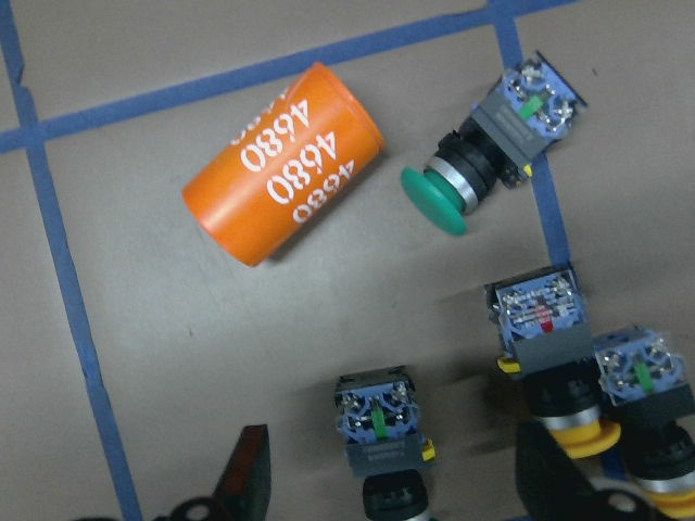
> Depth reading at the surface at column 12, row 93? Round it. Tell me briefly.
10 in.
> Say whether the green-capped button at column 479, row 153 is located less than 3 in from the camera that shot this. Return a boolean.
False
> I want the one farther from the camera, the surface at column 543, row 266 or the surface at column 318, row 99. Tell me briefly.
The surface at column 543, row 266 is deeper.
